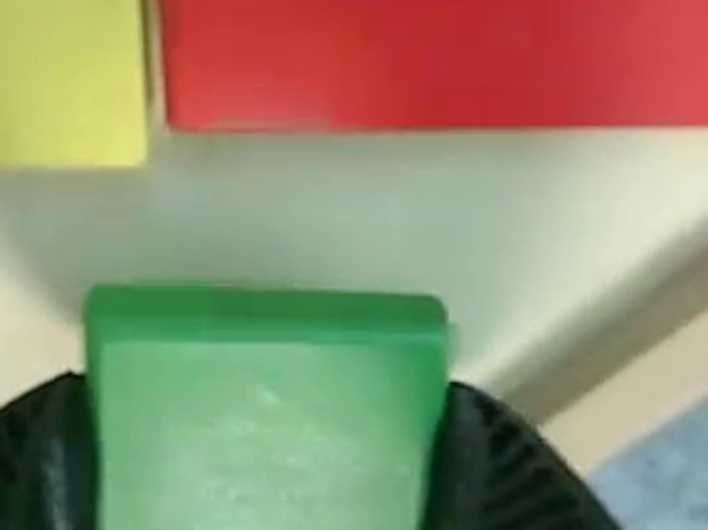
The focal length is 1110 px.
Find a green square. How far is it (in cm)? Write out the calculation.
Position in the image: (270, 454)
Edges: (92, 437), (432, 453)
Size in the image = sqrt((432 - 92)^2 + (453 - 437)^2) = 340 px
Actual size: about 3.4 cm
Distance = focal length * actual size / size in the image = 1110 * 3.4 / 340 = 11.1 cm
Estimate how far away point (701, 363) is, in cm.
11.8
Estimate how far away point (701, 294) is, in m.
0.12
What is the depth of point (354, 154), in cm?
11.8
